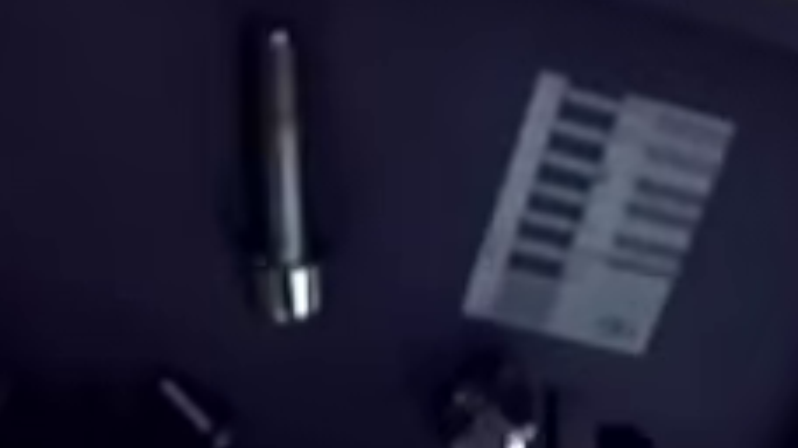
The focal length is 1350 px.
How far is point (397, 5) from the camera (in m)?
0.22
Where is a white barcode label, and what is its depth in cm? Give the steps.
Location: (614, 162)
Endpoints: (501, 185), (687, 247)
Apparent size = √((687 - 501)² + (247 - 185)²) = 196 px
Actual size ≈ 3.6 cm
Distance from the camera = focal length × actual size / apparent size = 1350 × 3.6 / 196 = 24.8 cm
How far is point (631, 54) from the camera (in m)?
0.23
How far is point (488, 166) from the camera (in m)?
0.23
